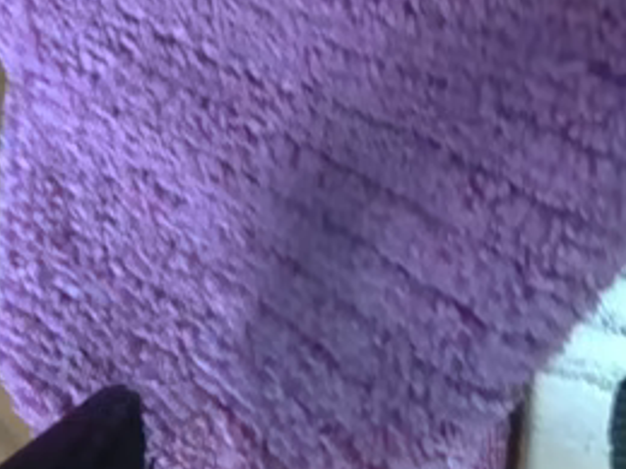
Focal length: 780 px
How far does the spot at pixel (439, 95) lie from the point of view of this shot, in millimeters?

about 94 mm

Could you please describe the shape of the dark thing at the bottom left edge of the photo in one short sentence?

It has a blunt, rounded tip.

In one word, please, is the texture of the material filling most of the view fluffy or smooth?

Fluffy

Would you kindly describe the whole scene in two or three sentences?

A fluffy purple cloth with ridged rows fills most of the view, seen up close and slightly blurred. A pale, whitish area shows at the lower right, and bits of a brownish surface show along the left edge. Dark parts, probably the gripper's fingers, poke in at the lower left and lower right edges.

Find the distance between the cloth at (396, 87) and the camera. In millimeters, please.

about 97 mm

